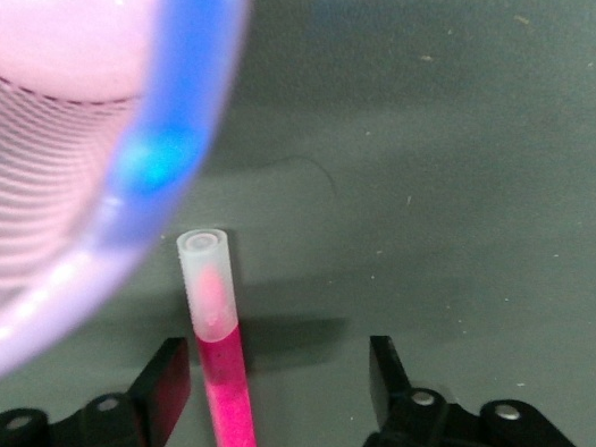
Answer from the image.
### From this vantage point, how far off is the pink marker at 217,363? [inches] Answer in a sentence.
The camera is separated from the pink marker at 217,363 by 6.2 inches.

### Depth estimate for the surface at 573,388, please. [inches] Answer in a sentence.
The camera is separated from the surface at 573,388 by 7.7 inches.

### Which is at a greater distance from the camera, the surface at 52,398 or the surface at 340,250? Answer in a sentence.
Of the two, the surface at 52,398 and the surface at 340,250, the farther is the surface at 52,398.

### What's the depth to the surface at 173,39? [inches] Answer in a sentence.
Measured from the camera, the surface at 173,39 is 4.4 inches away.

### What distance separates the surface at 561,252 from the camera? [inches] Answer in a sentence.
From the viewpoint of this photo, the surface at 561,252 is 6.2 inches away.

